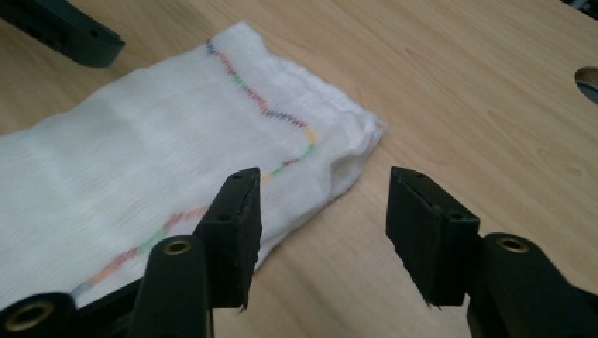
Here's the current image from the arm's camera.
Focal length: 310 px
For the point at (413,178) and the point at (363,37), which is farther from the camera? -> point at (363,37)
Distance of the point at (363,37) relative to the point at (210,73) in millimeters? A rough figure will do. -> 122
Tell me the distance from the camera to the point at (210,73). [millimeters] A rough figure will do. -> 201
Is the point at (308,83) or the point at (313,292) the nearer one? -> point at (313,292)
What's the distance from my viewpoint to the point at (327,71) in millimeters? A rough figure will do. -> 218
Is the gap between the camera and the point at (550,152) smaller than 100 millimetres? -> nope
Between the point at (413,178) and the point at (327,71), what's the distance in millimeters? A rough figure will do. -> 152
